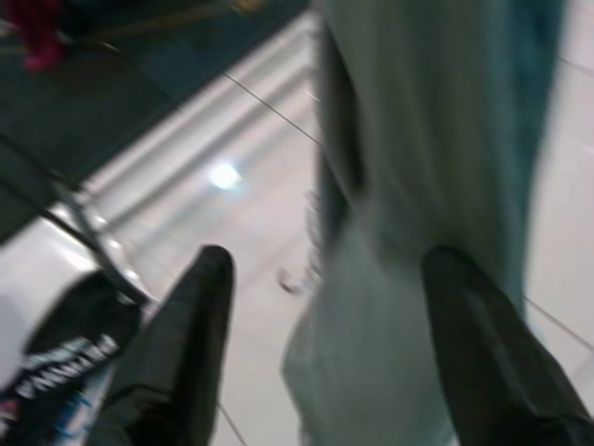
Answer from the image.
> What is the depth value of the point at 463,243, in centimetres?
Looks like 9.4 centimeters.
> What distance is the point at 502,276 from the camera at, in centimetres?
Depth: 9.0 centimeters.
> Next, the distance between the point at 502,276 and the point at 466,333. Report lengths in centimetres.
Somewhere around 2.1 centimeters.
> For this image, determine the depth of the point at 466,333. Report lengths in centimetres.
The camera is 7.6 centimeters from the point at 466,333.
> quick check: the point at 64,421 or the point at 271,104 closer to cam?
The point at 64,421 is in front.
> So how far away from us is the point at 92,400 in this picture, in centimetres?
Roughly 88.5 centimeters.
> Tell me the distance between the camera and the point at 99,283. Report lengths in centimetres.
The point at 99,283 sits about 97.8 centimeters away.
